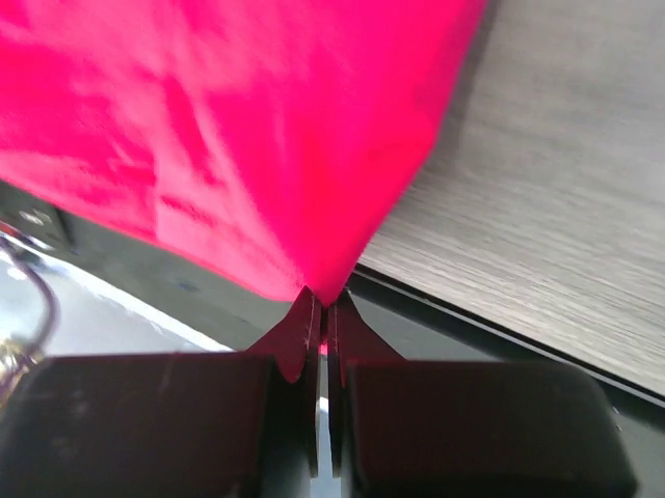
Input: what is distance of the spot at pixel (417, 323) to the camera
Output: Roughly 18.4 centimeters.
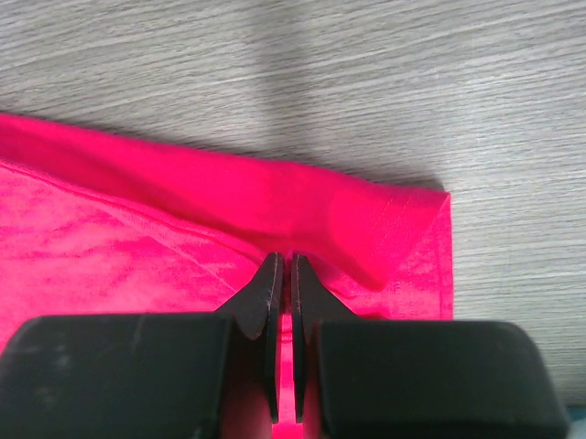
Input: what is distance of the spot at pixel (260, 44) to the camera
Output: Roughly 15.3 centimeters.
